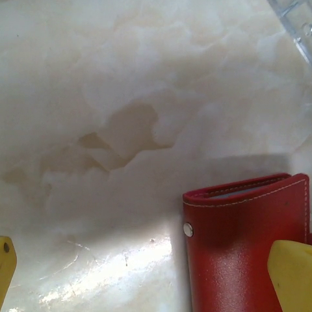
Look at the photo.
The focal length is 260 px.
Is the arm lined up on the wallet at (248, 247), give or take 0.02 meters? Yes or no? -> No
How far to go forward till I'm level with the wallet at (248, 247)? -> 0.019 meters along the approach axis.
